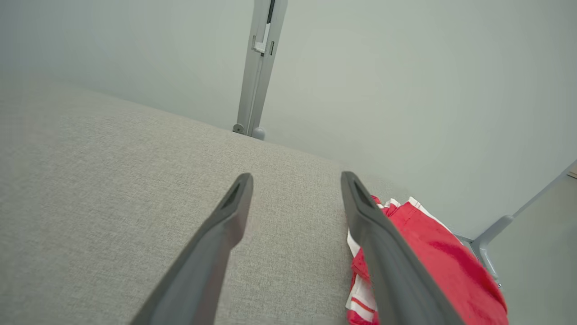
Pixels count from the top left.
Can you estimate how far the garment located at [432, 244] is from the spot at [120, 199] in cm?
36.1 centimeters
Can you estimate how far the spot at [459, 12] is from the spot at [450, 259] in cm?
57.1 centimeters
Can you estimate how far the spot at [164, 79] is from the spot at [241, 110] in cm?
25.1 centimeters
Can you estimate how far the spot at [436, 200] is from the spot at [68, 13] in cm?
130.8 centimeters
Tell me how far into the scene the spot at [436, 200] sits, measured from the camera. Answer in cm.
78.4 centimeters
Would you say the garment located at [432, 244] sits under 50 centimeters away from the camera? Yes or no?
yes
